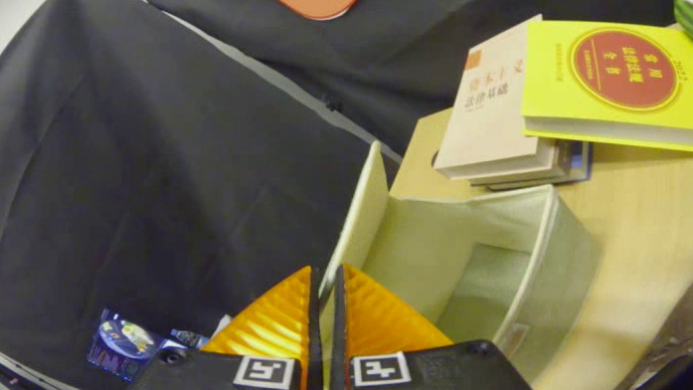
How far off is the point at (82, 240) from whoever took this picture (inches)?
29

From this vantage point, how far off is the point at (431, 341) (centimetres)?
9

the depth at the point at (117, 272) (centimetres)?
79

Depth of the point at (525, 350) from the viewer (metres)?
0.19

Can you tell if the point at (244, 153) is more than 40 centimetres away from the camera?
yep

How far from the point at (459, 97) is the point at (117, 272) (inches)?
41

